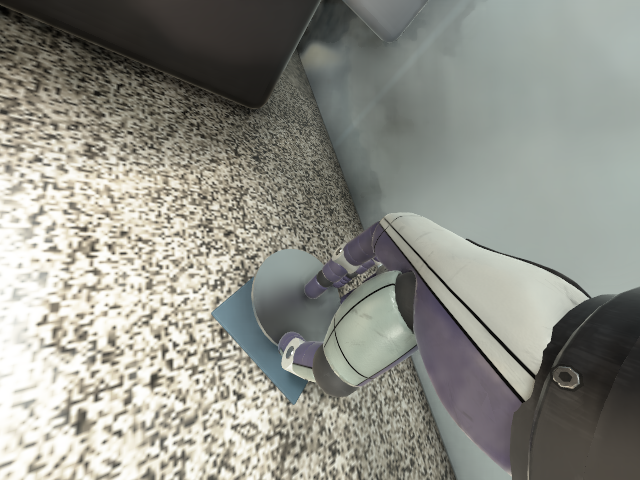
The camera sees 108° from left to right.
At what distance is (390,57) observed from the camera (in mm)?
298

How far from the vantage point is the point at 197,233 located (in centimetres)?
18.3

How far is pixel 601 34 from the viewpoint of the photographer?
0.543ft

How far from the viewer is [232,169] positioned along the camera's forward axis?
0.233m

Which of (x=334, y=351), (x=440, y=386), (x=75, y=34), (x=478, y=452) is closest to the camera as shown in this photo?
(x=440, y=386)

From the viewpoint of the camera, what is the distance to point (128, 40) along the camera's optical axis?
0.195m

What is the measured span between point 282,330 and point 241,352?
35 millimetres

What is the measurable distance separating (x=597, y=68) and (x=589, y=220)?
10.9cm

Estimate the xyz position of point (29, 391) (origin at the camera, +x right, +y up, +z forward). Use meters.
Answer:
(-0.131, -0.068, 0.105)

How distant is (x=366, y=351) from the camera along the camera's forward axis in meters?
0.081

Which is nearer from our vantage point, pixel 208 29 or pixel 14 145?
pixel 14 145

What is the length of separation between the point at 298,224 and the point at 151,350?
6.39 inches

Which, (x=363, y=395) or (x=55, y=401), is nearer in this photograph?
(x=55, y=401)

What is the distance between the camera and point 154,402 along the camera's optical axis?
127mm

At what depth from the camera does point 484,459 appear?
0.210 metres

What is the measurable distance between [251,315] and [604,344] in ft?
0.575

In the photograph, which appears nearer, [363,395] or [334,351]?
[334,351]

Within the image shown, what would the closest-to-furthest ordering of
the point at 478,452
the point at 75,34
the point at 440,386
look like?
the point at 440,386, the point at 75,34, the point at 478,452

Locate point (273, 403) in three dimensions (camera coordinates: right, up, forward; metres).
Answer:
(-0.032, -0.114, 0.162)

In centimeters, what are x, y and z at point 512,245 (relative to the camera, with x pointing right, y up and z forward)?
(16.5, -0.5, 20.0)

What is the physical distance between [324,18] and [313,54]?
0.176 feet

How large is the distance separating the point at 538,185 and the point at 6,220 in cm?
35.1

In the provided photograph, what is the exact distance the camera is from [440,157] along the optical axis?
0.811ft
